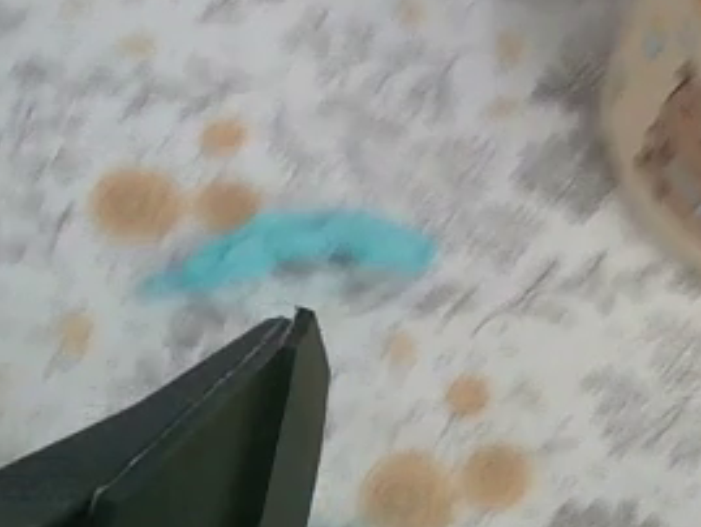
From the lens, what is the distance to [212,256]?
1.701 ft

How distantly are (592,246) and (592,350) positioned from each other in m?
0.058

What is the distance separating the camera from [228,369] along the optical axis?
5.01 inches

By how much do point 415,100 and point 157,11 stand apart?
138 mm

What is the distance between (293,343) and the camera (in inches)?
5.43

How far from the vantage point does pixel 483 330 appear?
1.736 feet

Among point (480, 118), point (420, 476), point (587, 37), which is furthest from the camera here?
point (587, 37)

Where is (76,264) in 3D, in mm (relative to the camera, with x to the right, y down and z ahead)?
(-116, 0, 520)

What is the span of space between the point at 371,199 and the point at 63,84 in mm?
155

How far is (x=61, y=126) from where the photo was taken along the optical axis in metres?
0.552

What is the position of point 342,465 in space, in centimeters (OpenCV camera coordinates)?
(-0.1, 8.5, 49.1)

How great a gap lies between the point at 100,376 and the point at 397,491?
133mm

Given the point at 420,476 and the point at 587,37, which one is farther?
the point at 587,37

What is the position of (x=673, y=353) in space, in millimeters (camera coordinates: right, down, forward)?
(158, 44, 535)

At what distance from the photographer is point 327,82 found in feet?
1.917

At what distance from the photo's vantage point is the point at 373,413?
0.503m

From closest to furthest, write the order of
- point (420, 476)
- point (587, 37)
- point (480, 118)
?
point (420, 476) < point (480, 118) < point (587, 37)

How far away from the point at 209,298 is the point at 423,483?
0.411 ft

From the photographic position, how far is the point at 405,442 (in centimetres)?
49.8

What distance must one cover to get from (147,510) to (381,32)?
0.532 m

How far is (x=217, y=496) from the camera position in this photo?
0.364 feet
